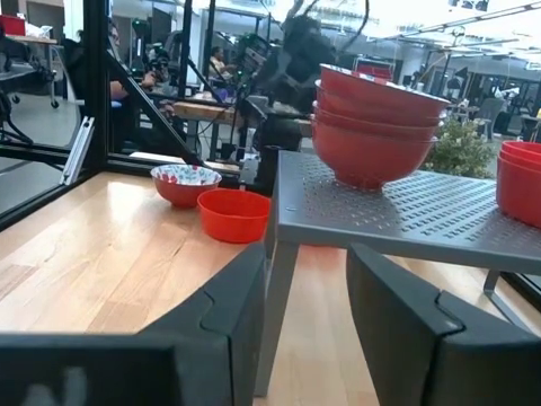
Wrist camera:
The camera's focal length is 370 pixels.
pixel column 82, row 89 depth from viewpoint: 747 millimetres.
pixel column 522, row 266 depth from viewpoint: 241 millimetres.
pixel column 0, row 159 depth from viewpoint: 805 millimetres.
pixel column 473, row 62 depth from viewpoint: 3897 millimetres.
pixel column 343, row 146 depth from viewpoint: 332 millimetres.
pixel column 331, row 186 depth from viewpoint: 338 millimetres.
